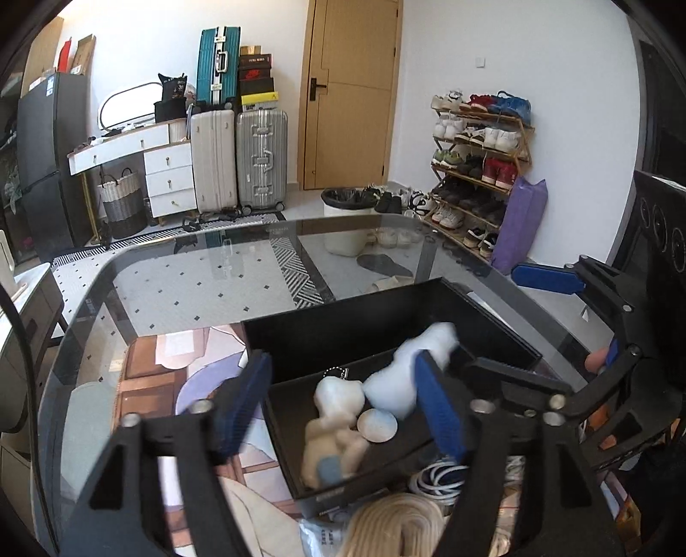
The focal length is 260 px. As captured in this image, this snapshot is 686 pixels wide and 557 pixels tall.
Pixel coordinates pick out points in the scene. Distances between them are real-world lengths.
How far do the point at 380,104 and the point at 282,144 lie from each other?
3.945 ft

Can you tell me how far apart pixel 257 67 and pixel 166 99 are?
658 millimetres

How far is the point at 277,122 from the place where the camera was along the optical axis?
1443 millimetres

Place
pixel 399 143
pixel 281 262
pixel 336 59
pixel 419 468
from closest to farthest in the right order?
1. pixel 419 468
2. pixel 281 262
3. pixel 336 59
4. pixel 399 143

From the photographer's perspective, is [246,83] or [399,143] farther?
[399,143]

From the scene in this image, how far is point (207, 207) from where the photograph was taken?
63.13 inches

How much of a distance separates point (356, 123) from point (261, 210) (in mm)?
1238

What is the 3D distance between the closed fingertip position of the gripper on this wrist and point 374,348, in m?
0.105

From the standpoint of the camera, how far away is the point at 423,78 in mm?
1679

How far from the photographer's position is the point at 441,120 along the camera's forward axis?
4.663 ft

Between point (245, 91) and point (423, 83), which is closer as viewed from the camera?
point (245, 91)

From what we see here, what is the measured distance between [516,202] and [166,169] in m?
2.102

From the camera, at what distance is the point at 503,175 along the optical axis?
117.5 centimetres

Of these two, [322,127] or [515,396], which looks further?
[322,127]

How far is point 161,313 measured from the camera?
26.4 centimetres

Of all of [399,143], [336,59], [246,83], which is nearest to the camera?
[246,83]

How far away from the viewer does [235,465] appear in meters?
0.141

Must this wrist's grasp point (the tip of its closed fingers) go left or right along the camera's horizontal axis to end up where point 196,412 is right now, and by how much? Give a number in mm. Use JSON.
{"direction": "left", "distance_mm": 45}

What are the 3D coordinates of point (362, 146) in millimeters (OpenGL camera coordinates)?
(195, 1329, -2281)

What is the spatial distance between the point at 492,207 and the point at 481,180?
18.4 cm

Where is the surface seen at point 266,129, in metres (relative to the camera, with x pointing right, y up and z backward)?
(-0.487, 1.004, -1.444)

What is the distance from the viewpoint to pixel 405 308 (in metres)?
0.223

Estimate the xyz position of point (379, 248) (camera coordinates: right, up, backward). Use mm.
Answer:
(65, 64, -455)

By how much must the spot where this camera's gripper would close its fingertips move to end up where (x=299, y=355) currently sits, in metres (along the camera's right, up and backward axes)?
(-0.033, -0.019, -0.064)

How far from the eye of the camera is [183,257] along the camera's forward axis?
38.6 centimetres

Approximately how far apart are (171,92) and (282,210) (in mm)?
1221

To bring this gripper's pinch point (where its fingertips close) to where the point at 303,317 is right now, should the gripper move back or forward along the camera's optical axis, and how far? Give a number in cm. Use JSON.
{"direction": "forward", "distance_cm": 5.0}
